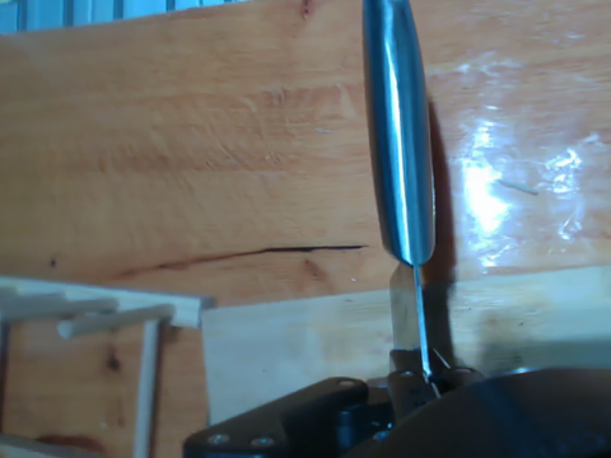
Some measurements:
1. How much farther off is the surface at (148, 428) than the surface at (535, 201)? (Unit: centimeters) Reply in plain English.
From the camera, the surface at (148, 428) is more distant than the surface at (535, 201) by 6.6 cm.
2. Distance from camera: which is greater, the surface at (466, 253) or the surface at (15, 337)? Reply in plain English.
Of the surface at (466, 253) and the surface at (15, 337), the camera is farther from the surface at (15, 337).
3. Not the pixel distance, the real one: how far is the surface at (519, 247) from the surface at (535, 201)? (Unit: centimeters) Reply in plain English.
The direct distance between the surface at (519, 247) and the surface at (535, 201) works out to 2.7 cm.
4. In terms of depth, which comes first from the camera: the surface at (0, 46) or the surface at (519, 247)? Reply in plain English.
Comparing how far the surface at (0, 46) and the surface at (519, 247) are from the camera, the nearer is the surface at (519, 247).
